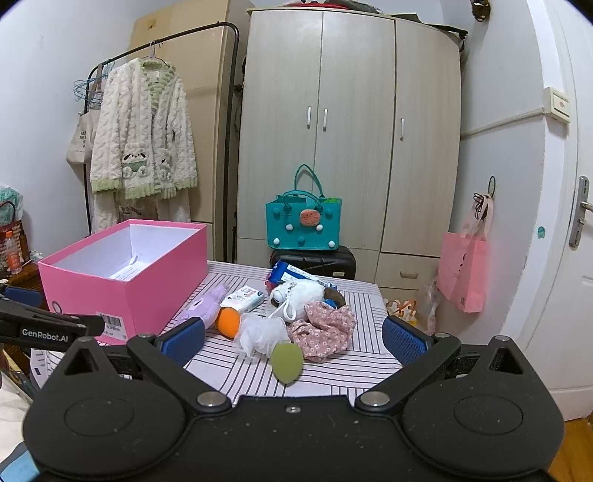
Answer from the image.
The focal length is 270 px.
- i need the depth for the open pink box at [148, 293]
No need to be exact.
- 13 inches
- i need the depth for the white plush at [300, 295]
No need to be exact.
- 16 inches
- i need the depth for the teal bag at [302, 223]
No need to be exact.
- 43 inches
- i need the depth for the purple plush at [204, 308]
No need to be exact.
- 14 inches
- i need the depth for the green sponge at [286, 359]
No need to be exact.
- 12 inches
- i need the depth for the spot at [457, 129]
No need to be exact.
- 41 inches
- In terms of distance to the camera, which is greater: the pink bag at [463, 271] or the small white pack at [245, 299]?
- the pink bag
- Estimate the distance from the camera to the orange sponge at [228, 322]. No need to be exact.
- 15 inches
